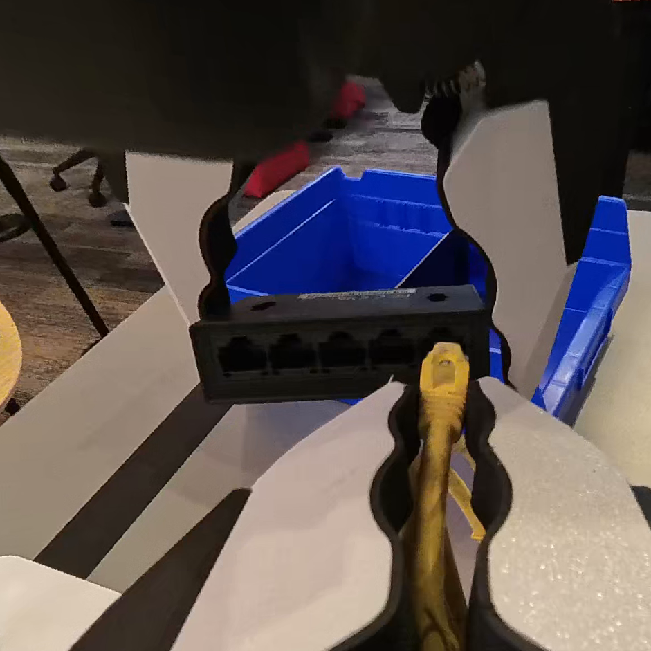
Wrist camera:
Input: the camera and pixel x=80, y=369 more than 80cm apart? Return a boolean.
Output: False
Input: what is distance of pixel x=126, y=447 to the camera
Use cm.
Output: 47.6
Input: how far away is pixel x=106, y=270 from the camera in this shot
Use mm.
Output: 2530
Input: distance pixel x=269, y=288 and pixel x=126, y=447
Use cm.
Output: 17.8
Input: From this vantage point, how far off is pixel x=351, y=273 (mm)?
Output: 621
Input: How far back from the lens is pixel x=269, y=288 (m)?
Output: 0.530
